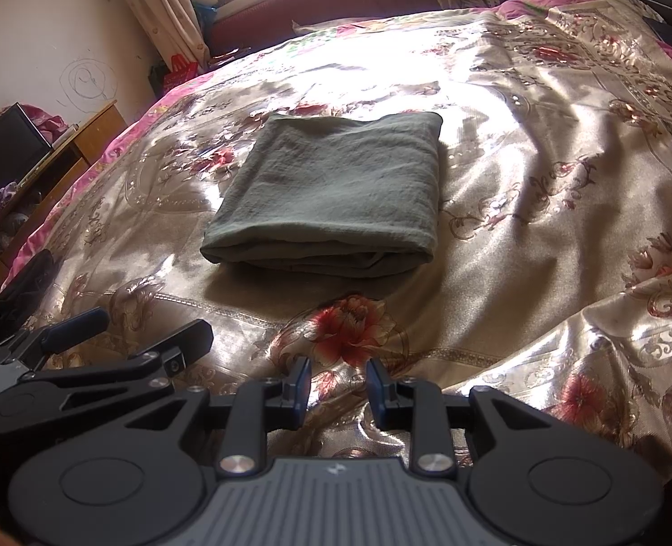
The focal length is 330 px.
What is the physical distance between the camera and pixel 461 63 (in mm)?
511

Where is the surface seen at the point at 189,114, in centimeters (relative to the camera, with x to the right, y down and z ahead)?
(-37.7, -41.3, 73.9)

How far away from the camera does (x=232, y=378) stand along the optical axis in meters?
0.191

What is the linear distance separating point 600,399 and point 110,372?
0.198 meters

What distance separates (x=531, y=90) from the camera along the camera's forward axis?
38.4cm

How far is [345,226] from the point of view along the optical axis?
21.6 centimetres

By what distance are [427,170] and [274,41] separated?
232.4cm

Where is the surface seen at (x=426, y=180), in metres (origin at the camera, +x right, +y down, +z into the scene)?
(0.069, -0.070, 0.241)

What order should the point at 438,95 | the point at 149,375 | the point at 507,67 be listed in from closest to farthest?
the point at 149,375 → the point at 438,95 → the point at 507,67

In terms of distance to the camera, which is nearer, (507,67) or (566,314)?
(566,314)

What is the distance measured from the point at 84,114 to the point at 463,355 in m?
2.555

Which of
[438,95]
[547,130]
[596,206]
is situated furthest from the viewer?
[438,95]

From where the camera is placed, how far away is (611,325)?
5.05 inches

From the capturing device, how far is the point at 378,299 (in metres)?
0.222

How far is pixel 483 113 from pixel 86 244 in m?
0.653

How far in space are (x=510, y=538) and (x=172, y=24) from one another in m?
2.807

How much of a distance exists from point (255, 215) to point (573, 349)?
248 mm

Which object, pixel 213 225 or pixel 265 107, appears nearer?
pixel 213 225

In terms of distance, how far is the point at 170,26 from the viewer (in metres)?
1.741

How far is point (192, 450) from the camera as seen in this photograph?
0.063m

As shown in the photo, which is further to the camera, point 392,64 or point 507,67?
point 392,64

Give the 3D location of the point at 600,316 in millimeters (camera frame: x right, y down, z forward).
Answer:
(138, 21, 134)

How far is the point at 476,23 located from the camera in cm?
65.9
